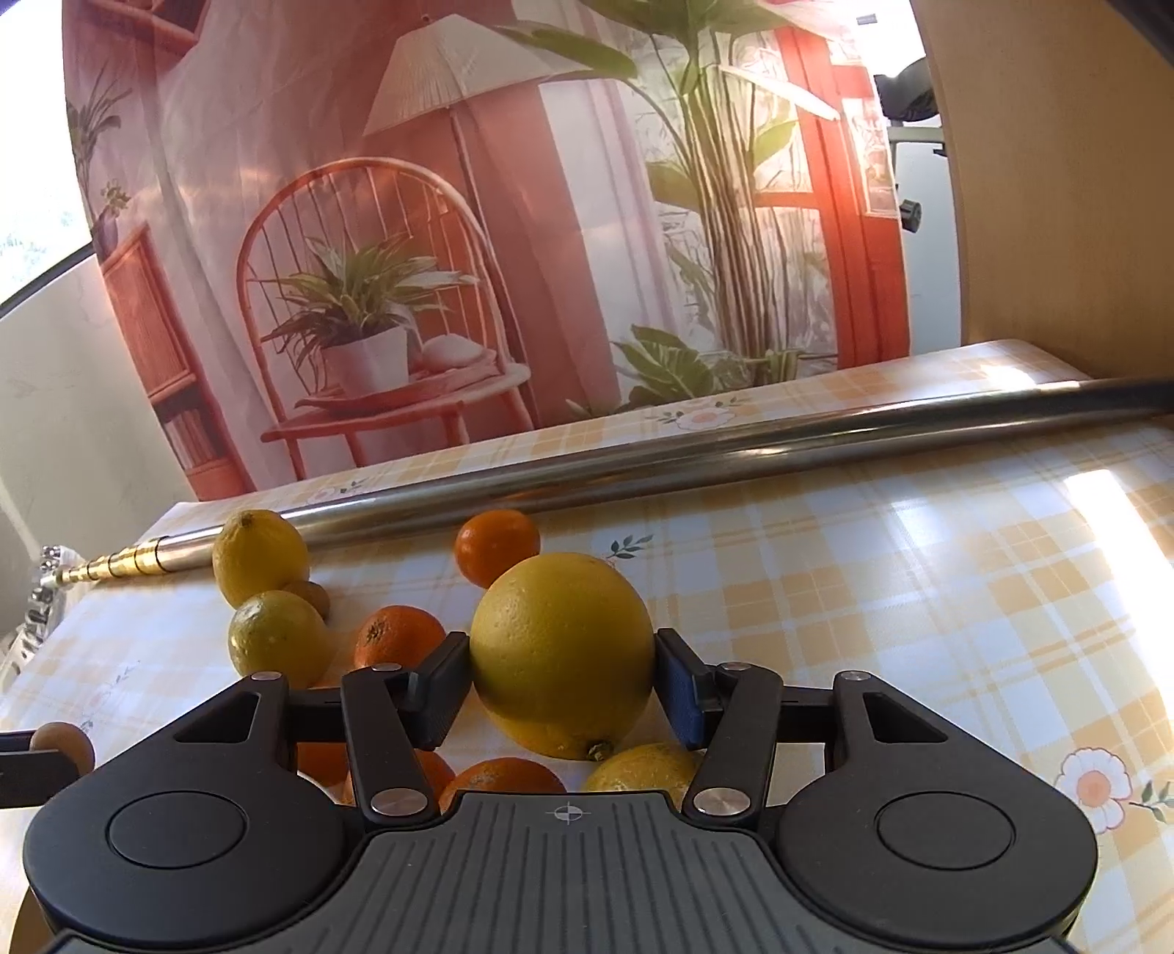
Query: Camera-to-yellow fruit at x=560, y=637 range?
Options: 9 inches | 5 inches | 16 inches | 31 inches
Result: 5 inches
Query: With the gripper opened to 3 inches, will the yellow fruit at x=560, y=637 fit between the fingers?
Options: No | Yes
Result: Yes
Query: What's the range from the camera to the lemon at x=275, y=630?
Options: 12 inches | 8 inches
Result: 8 inches
